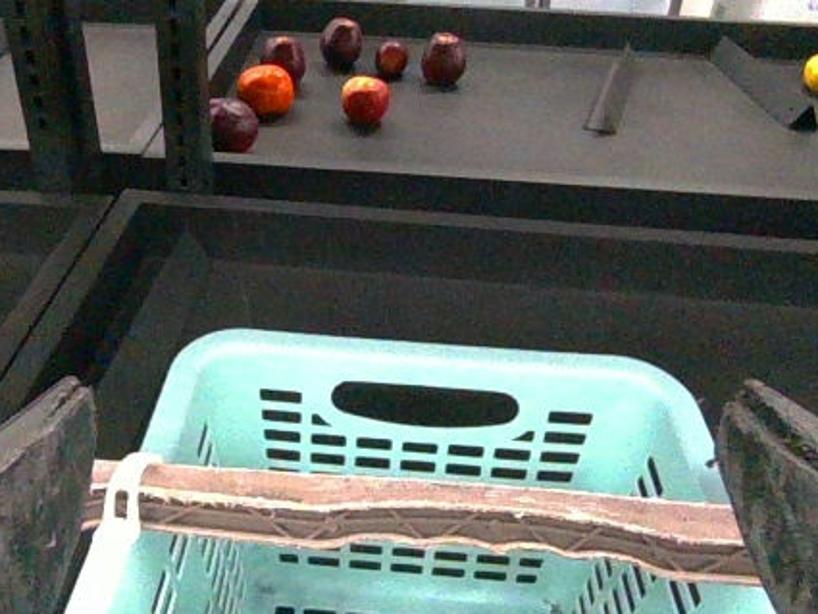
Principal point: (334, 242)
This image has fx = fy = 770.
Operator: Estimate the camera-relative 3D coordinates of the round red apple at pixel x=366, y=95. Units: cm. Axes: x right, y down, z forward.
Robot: (5.1, -22.4, 119.9)
